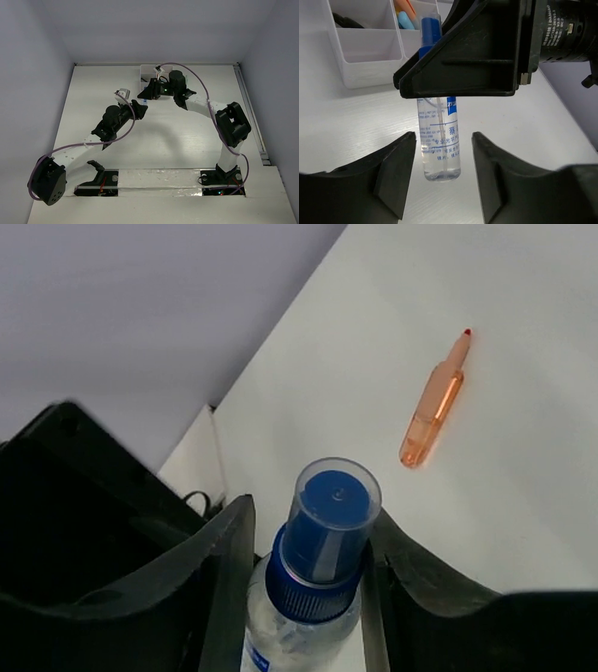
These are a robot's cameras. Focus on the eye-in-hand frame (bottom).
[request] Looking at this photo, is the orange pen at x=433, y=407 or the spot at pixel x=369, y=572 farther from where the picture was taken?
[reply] The orange pen at x=433, y=407.
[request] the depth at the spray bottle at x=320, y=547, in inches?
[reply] About 4.1 inches.
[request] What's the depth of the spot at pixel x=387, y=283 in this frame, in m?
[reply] About 0.470 metres.
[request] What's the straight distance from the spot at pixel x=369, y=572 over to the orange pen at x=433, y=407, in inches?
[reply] About 11.2 inches.
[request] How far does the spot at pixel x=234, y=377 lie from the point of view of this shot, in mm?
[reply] About 730 millimetres.
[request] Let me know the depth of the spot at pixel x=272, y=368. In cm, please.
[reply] About 60.7 centimetres.
